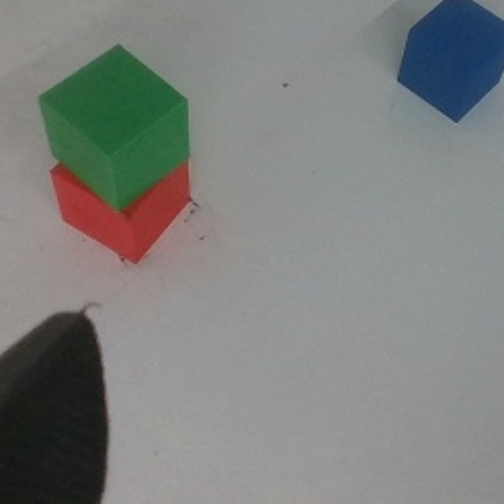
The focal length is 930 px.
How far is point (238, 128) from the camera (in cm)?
57.4
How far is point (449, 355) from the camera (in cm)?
50.0
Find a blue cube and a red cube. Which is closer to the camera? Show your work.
Blue cube: pixel (462, 39), depth ~ 56.3 cm
Red cube: pixel (130, 228), depth ~ 47.1 cm
Depths: 47.1 < 56.3
Closer: red cube
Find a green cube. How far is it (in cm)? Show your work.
Position in the image: (115, 111)
Opposite edges: (77, 72), (159, 178)
Span in pixels = sqrt((159 - 77)**2 + (178 - 72)**2) = 134 px
Actual span ~ 6.6 cm
Depth = focal length * actual span / span in pixels = 930 * 6.6 / 134 = 45.8 cm
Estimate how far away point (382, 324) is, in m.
0.506
